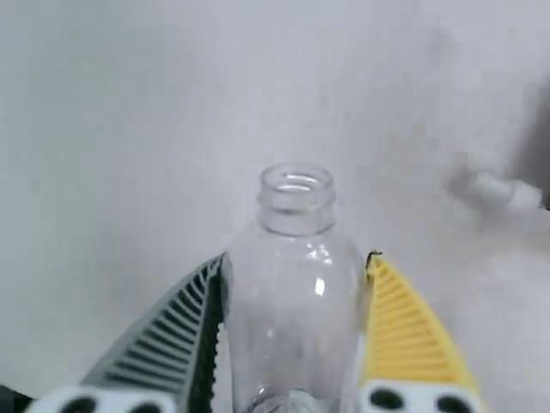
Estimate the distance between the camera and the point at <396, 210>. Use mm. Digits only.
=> 266
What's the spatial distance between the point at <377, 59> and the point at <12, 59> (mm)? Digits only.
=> 254
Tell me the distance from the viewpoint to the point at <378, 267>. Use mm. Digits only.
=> 121
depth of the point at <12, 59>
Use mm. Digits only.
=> 274
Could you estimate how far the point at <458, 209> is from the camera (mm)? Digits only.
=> 263
